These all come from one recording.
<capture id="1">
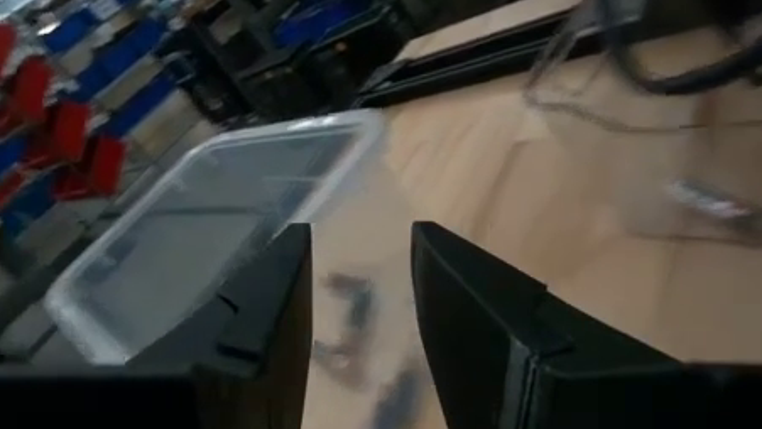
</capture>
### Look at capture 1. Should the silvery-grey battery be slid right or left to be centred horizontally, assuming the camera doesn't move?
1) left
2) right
1

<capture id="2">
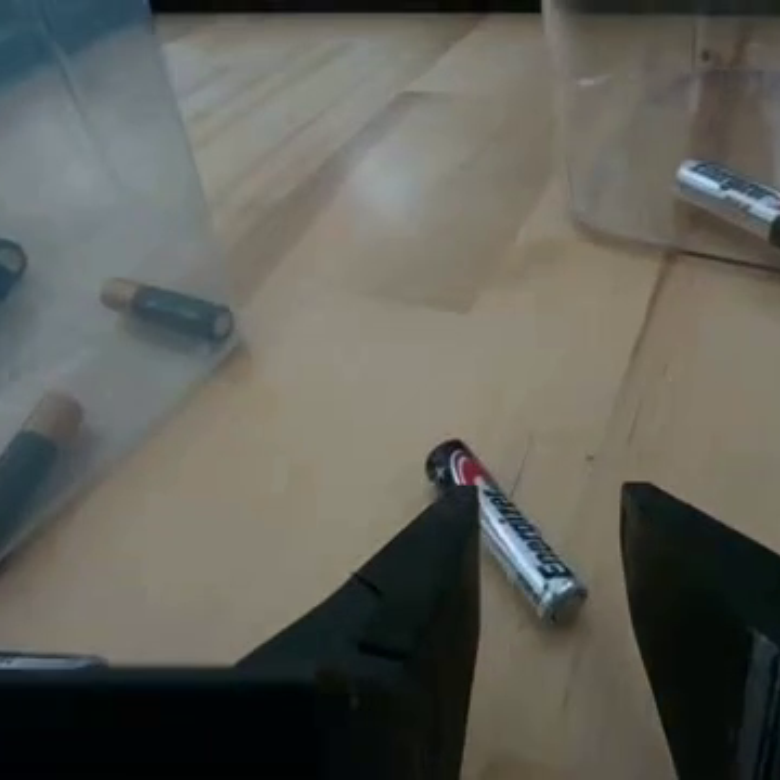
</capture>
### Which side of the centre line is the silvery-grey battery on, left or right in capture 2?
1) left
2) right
2

